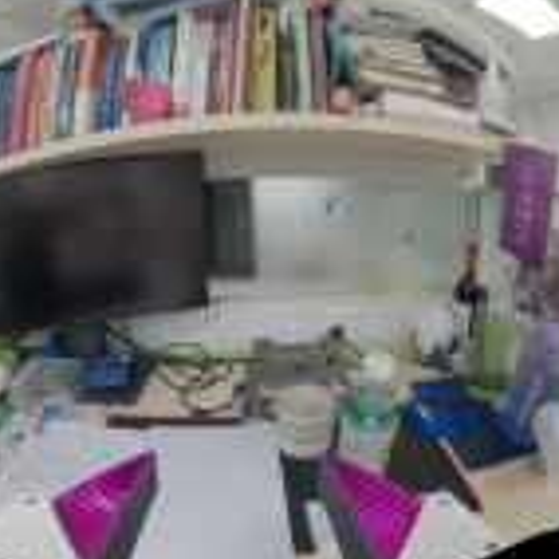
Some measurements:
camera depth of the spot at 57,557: 5.0 centimetres
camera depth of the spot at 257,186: 72.5 centimetres
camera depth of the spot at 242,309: 75.4 centimetres
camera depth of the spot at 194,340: 76.5 centimetres
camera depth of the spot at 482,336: 63.1 centimetres
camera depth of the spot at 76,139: 44.5 centimetres
